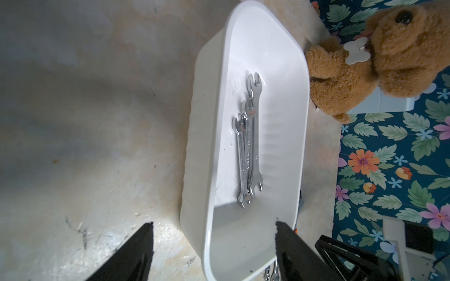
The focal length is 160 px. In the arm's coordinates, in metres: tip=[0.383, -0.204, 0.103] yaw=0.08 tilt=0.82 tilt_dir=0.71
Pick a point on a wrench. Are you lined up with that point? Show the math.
Wrench: at (244, 198)
Going straight down, the gripper lands at: (202, 217)
Error right in the picture ≈ 0.115 m
Error up in the picture ≈ -0.032 m (measured parallel to the ground, though from here the point appears above the landing spot)
Picture right, in the arm's axes = (cos(yaw), sin(yaw)) = (cos(0.08), sin(0.08)) = (0.997, 0.080)
Picture up, in the arm's axes = (-sin(yaw), cos(yaw)) = (-0.080, 0.997)
Move = error right · picture right + error up · picture up = 0.115 · (0.997, 0.080) + (-0.032) · (-0.080, 0.997) = (0.117, -0.023) m
New position = tip + move = (0.383, -0.204) + (0.117, -0.023) = (0.500, -0.227) m
Length of the move = √(0.117² + (-0.023)²) = 0.119 m
Lined up (within 0.02 m)? 0.119 ≥ 0.02, so no
